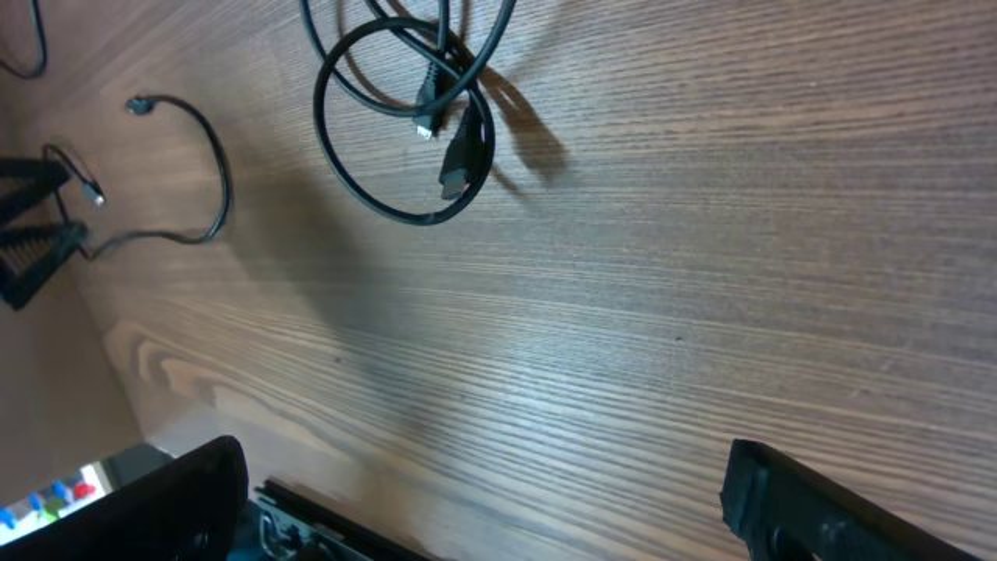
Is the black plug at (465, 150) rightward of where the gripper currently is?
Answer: no
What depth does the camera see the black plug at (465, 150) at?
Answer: Looks like 241 millimeters.
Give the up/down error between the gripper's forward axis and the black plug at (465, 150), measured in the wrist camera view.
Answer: Should be 27 millimeters up.
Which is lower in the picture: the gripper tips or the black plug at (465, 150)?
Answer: The gripper tips are lower in the picture.
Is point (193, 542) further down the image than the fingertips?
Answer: Yes.
